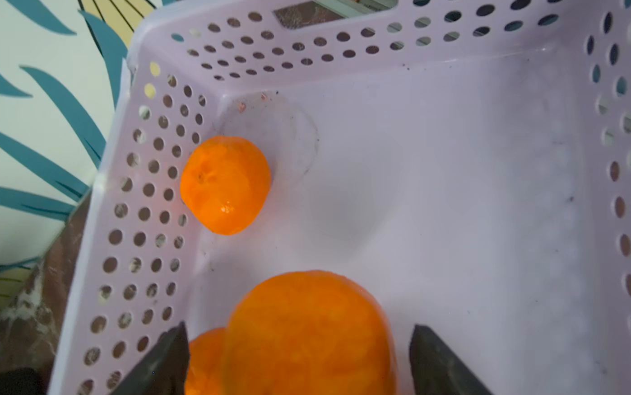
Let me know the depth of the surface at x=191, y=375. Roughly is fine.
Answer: The surface at x=191, y=375 sits 15 centimeters from the camera.
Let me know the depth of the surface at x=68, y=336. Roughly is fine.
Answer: The surface at x=68, y=336 sits 16 centimeters from the camera.
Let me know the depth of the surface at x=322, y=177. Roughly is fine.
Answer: The surface at x=322, y=177 sits 21 centimeters from the camera.
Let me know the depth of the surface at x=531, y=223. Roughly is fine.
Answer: The surface at x=531, y=223 sits 17 centimeters from the camera.
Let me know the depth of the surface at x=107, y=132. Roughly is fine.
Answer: The surface at x=107, y=132 sits 30 centimeters from the camera.
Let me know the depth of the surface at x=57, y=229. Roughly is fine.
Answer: The surface at x=57, y=229 sits 33 centimeters from the camera.
